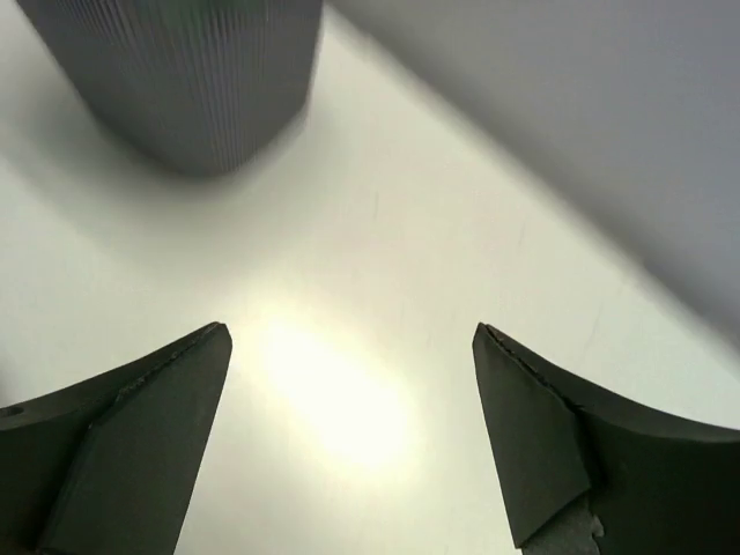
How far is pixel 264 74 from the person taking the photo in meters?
0.394

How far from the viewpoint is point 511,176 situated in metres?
0.532

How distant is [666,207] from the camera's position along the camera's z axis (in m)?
0.503

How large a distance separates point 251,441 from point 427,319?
197mm

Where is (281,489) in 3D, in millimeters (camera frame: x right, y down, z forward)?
(-74, 171, 374)

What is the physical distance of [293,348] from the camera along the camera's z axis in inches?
16.38

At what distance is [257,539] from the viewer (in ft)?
1.177

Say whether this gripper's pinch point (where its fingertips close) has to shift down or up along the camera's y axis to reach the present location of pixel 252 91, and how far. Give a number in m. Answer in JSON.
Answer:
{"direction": "up", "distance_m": 0.185}

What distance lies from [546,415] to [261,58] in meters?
0.379

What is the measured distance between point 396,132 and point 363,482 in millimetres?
372

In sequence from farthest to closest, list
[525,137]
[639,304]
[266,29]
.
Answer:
[525,137]
[639,304]
[266,29]

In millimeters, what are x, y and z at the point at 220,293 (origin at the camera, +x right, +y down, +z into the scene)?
(-139, 8, 420)

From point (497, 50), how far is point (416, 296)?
0.298m

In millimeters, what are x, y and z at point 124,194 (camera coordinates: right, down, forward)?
(-238, -87, 434)

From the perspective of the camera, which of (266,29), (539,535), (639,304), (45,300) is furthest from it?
(639,304)

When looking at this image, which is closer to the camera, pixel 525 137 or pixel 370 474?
pixel 370 474

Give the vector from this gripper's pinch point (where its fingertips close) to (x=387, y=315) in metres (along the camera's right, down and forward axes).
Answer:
(0.023, 0.013, 0.296)

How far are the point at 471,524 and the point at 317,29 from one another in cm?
48.0

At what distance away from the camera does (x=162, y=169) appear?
45.0 centimetres

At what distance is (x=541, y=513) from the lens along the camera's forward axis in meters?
0.094

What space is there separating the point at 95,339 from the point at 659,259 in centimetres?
61.2

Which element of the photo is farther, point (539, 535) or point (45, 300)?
point (45, 300)

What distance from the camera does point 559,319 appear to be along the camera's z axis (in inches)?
18.91

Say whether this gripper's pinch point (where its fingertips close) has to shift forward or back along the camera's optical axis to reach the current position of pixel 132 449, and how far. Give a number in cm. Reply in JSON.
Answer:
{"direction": "back", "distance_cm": 5.9}

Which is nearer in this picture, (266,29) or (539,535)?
(539,535)

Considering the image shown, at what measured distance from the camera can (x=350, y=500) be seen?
15.04 inches

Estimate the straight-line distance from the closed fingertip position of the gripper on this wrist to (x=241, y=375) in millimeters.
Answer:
280
